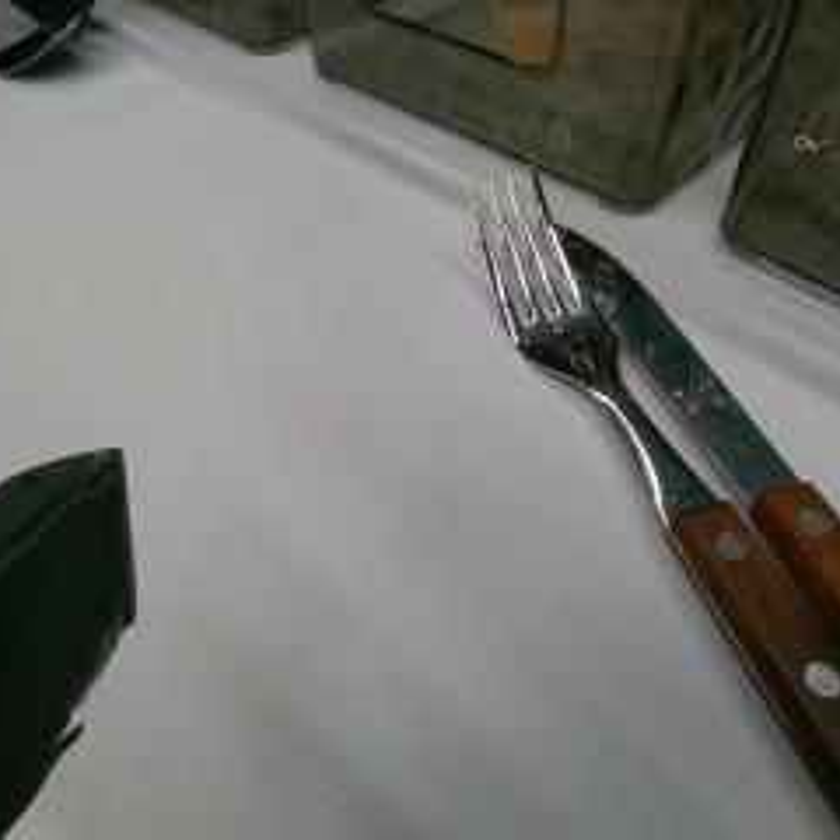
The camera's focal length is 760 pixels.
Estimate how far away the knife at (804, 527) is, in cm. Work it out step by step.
True size ≈ 1.3 cm
Endpoints: (775, 549), (831, 508)
Apparent size = √((831 - 775)² + (549 - 508)²) = 69 px
Depth = focal length · true size / apparent size = 760 · 1.3 / 69 = 14.3 cm
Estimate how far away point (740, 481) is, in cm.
15.4
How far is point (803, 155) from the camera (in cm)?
17.9
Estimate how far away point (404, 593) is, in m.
0.145
